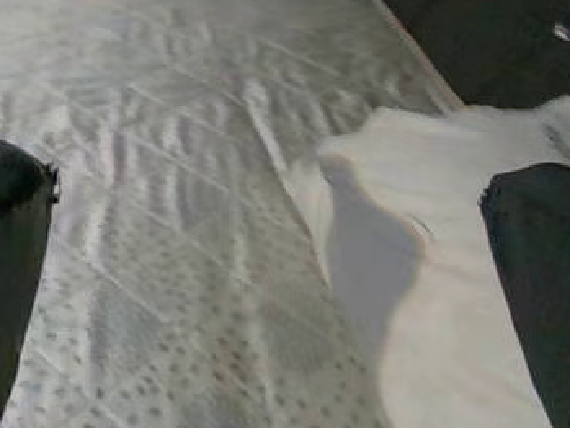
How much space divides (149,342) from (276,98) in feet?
1.502

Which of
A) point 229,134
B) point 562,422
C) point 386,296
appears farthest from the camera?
point 229,134

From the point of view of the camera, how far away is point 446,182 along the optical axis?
550mm

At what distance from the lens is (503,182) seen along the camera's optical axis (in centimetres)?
10.5

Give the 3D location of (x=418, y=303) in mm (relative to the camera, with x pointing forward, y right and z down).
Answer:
(478, 91, 60)

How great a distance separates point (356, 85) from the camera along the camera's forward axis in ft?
3.227

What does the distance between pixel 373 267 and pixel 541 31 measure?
44.4 cm

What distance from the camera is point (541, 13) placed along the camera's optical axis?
810mm

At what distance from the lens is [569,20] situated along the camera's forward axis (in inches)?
30.03

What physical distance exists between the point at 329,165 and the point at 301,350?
0.588 feet

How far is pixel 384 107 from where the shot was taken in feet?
3.108

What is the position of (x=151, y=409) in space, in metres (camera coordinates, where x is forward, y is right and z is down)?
(0.514, -0.103, 0.148)

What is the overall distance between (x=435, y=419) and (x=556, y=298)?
0.360 metres

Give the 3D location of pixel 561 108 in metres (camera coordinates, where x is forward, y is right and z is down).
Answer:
(0.684, 0.272, -0.106)

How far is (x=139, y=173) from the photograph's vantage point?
2.421 ft

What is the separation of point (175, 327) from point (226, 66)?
50.6 centimetres

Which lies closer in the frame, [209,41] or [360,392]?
[360,392]

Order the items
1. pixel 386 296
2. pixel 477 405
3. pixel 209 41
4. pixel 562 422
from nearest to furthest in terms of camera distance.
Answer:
pixel 562 422 → pixel 477 405 → pixel 386 296 → pixel 209 41

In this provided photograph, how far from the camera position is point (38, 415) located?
0.489 m

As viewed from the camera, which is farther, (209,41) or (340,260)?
(209,41)

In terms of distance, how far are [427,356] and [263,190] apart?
344 mm

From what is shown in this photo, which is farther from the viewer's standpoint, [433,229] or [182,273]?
[182,273]

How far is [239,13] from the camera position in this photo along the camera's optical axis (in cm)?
112.5
